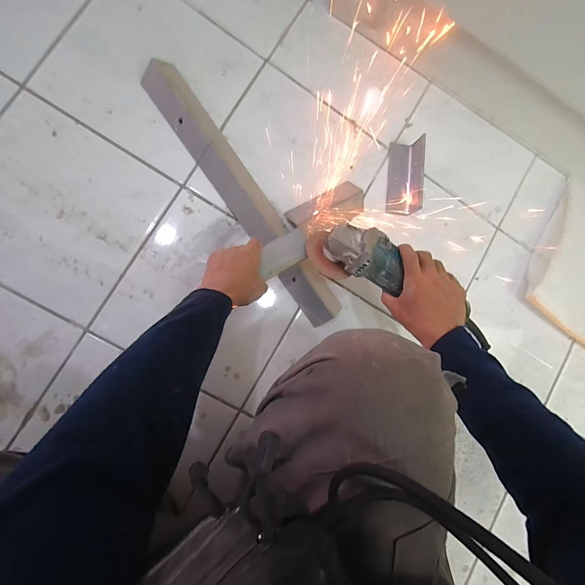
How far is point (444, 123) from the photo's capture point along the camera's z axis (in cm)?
64.4

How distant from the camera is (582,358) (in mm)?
661

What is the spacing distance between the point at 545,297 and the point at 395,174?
418 millimetres

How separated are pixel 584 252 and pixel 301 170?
0.633 metres

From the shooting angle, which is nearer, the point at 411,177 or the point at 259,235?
the point at 259,235

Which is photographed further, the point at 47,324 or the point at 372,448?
the point at 47,324

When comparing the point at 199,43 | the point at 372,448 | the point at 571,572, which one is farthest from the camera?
the point at 199,43

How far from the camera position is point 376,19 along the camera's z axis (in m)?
0.580

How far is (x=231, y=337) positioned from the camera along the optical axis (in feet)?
1.763

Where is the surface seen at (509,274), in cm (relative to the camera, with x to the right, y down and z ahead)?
(46.5, -3.8, 63.0)

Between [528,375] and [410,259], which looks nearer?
[410,259]

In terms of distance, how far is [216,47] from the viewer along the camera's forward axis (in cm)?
56.1

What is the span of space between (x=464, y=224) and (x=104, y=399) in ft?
2.298

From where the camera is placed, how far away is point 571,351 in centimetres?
66.1

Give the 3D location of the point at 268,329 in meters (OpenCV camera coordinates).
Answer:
(-0.046, 0.070, 0.558)

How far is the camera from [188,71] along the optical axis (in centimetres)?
54.4

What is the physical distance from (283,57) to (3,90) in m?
0.490

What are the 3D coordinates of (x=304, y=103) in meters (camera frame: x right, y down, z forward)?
(0.024, -0.372, 0.579)

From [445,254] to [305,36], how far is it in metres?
0.523

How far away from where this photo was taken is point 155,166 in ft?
1.739

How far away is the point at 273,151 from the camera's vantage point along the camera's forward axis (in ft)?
1.871

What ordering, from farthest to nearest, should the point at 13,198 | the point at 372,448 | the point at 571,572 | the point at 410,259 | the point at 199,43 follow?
the point at 199,43
the point at 13,198
the point at 410,259
the point at 571,572
the point at 372,448

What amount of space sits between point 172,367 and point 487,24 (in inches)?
30.52
